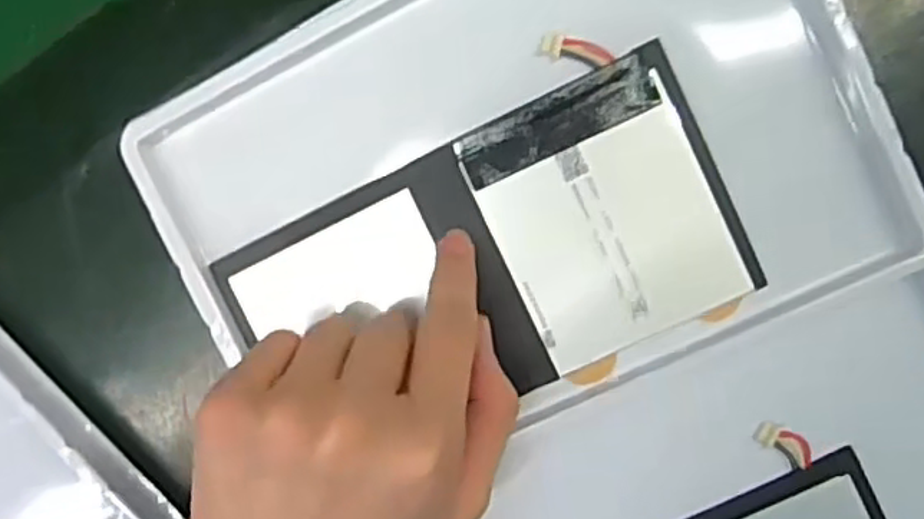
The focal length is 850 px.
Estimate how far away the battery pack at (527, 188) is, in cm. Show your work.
Edges: (242, 336), (690, 110)
Actual span ≈ 17.9 cm
Span in pixels = sqrt((690 - 242)^2 + (336 - 110)^2) = 502 px
Distance from the camera = focal length * actual span / span in pixels = 850 * 17.9 / 502 = 30.3 cm
